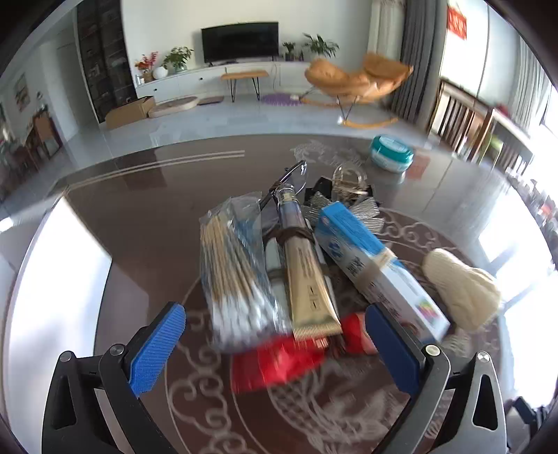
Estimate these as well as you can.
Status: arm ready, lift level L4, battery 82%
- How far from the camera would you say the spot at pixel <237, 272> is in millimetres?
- About 152 mm.
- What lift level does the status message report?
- The status message reports lift level L4.
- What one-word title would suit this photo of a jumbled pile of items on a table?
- Clutter
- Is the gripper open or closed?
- The gripper is open, with a wide gap between its fingers.
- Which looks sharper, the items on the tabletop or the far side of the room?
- The items on the tabletop look sharper than the far side of the room.
